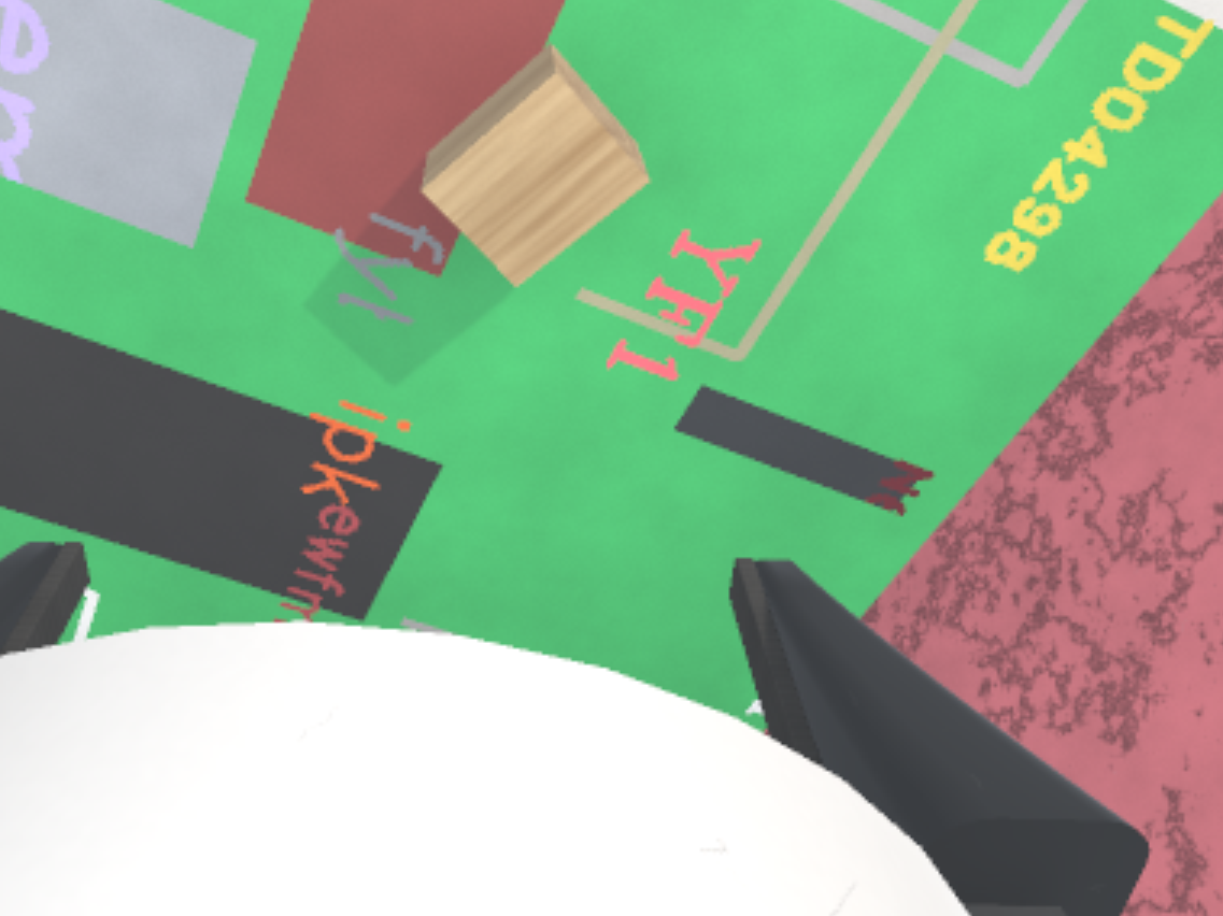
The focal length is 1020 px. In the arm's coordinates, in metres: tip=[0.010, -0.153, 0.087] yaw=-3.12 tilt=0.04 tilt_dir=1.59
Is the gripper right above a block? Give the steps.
Block: at (534, 166)
Spot straight below the gripper: (460, 118)
Offset right in the picture ≈ 0.019 m
Offset up in the picture ≈ -0.002 m
Picture right, in the arm's axes = (cos(yaw), sin(yaw)) = (cos(-3.12), sin(-3.12)) = (-1.000, -0.022)
Picture up, in the arm's axes = (-sin(yaw), cos(yaw)) = (0.022, -1.000)
Move = offset right · picture right + offset up · picture up = 0.019 · (-1.000, -0.022) + (-0.002) · (0.022, -1.000) = (-0.019, 0.002) m
New position = tip + move = (0.010, -0.153) + (-0.019, 0.002) = (-0.009, -0.151) m
Distance to move = √((-0.019)² + 0.002²) = 0.019 m
Lined up (within 0.02 m)? 0.019 < 0.02, so yes
